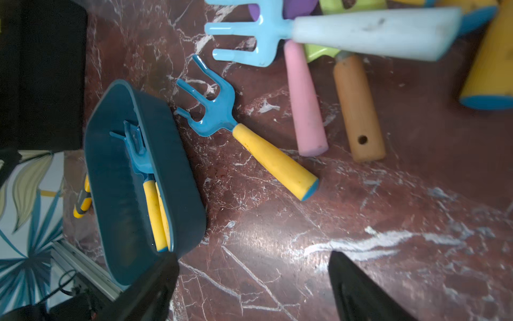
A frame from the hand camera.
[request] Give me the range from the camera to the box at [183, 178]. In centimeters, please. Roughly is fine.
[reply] 24 cm
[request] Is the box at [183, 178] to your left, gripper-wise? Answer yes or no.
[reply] Yes
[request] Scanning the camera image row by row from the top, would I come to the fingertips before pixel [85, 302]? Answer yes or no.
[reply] Yes
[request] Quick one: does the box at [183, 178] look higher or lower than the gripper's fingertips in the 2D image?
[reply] Higher
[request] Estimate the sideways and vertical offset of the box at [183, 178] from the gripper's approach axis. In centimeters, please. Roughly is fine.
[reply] Left by 9 cm; down by 4 cm
